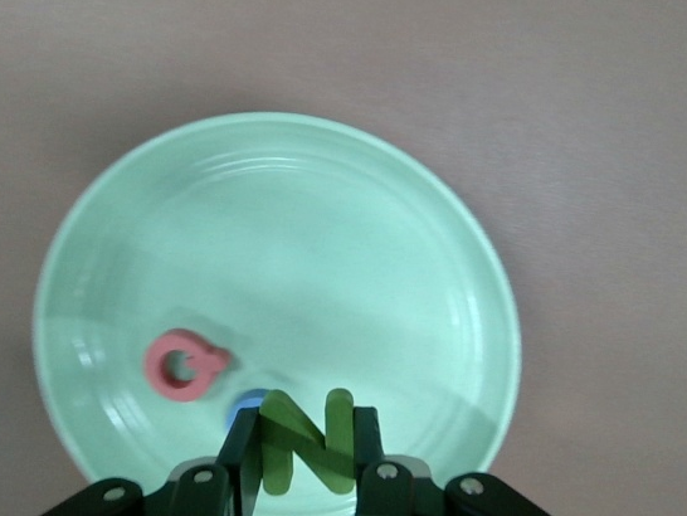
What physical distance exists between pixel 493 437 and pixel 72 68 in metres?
0.234

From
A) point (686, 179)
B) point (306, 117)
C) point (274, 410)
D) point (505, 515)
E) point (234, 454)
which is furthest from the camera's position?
point (686, 179)

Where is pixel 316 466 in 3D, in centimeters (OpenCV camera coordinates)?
(-0.8, 6.3, 14.8)

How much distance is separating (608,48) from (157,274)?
20.8 cm

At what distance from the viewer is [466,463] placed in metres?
0.203

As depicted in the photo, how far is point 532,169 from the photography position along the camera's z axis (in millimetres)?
201

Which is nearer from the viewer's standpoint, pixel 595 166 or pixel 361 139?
pixel 361 139

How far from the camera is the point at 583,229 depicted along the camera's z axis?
0.669 feet

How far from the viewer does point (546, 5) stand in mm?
189

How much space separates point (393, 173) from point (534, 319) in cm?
9.0

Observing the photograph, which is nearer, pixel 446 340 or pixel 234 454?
pixel 234 454

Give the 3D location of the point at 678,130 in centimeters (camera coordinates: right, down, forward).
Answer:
(13.4, -5.1, 19.5)

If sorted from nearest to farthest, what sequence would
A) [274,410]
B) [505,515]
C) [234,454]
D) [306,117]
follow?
1. [505,515]
2. [234,454]
3. [274,410]
4. [306,117]

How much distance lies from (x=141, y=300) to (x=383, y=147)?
126 millimetres

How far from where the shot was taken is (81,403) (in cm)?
21.1

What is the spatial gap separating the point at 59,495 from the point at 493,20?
0.300m

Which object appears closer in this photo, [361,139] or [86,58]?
[361,139]

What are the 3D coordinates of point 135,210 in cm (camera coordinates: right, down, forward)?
(-8.7, -2.0, 20.1)

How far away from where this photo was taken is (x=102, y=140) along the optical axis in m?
0.210

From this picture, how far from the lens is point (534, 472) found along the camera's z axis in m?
0.225

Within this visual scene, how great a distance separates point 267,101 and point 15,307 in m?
0.154

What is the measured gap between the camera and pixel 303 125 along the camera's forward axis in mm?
178

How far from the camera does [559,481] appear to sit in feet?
0.737
